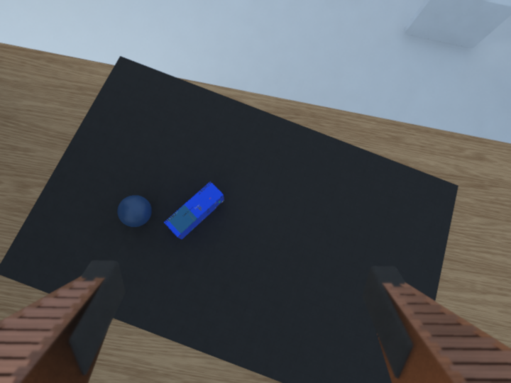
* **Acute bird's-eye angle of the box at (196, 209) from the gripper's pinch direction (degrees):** 46
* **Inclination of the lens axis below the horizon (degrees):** 76
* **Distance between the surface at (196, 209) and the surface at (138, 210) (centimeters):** 6.9
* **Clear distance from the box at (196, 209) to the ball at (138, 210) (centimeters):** 2.3
